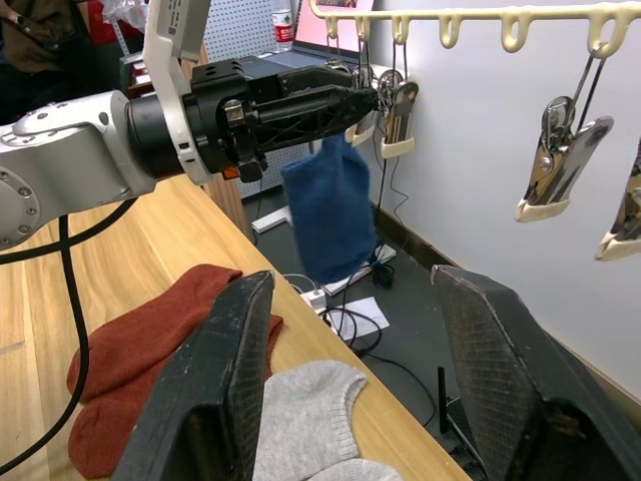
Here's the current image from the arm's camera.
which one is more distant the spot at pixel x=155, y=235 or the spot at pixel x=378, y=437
spot at pixel x=155, y=235

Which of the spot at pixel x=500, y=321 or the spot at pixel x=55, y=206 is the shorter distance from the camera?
spot at pixel x=500, y=321

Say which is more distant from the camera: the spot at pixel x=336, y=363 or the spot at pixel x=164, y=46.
spot at pixel x=336, y=363

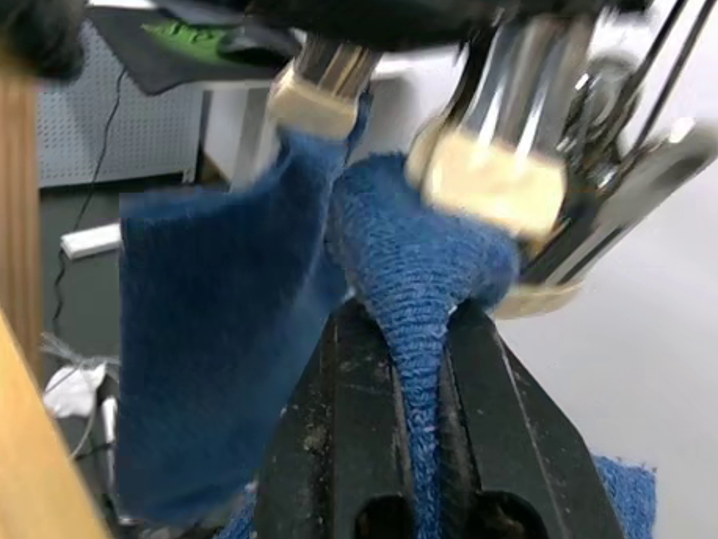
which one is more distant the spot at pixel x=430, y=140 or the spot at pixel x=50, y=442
spot at pixel x=50, y=442

